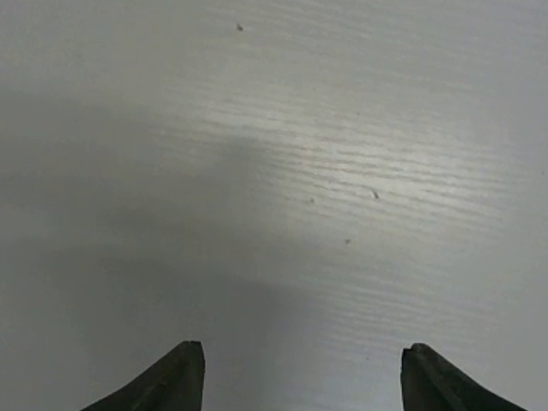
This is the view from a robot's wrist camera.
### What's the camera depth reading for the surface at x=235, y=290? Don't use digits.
twenty-two centimetres

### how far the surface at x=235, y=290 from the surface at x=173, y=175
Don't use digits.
five centimetres

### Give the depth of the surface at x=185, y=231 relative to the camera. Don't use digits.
twenty-one centimetres

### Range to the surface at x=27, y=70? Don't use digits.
twenty-one centimetres

